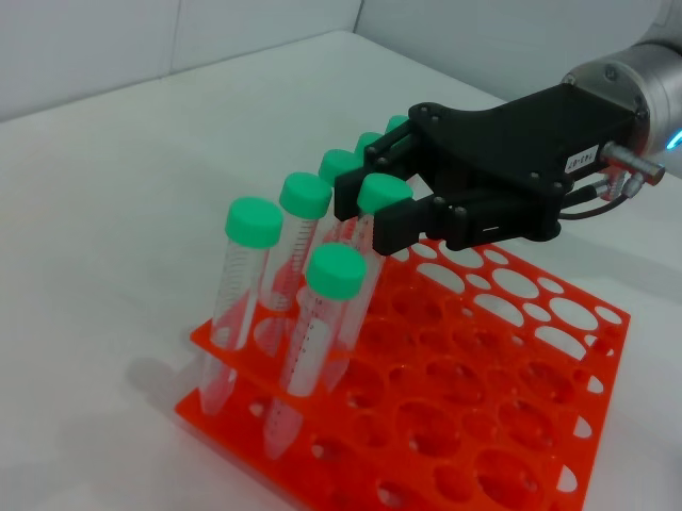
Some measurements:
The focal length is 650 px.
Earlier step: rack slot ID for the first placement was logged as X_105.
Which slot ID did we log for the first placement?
Slot X_105
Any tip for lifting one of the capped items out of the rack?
Grip the cap, lift straight up
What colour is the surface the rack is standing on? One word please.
White
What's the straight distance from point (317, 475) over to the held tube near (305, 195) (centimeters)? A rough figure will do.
13
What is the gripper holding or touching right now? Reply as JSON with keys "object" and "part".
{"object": "tube", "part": "green cap"}
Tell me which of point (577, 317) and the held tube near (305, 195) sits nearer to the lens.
held tube near (305, 195)
